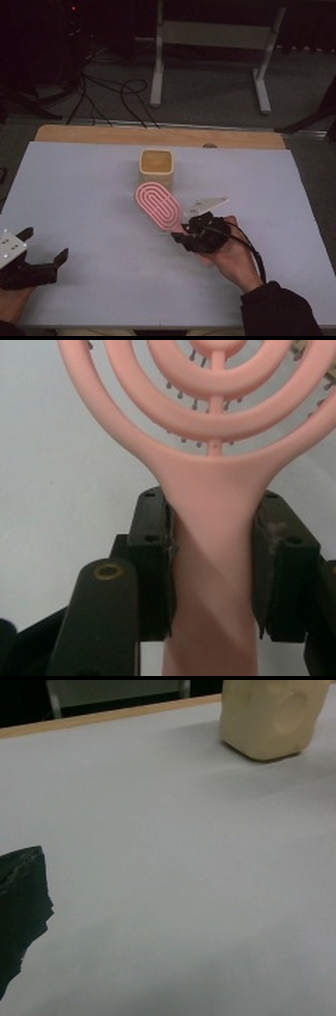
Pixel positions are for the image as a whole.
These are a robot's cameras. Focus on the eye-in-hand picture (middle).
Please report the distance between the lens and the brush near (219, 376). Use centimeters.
6.6
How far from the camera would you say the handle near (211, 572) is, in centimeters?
7.4
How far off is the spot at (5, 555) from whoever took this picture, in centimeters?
17.5
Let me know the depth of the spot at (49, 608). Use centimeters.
16.4
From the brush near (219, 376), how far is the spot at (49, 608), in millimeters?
137
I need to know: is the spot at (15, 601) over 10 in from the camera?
no
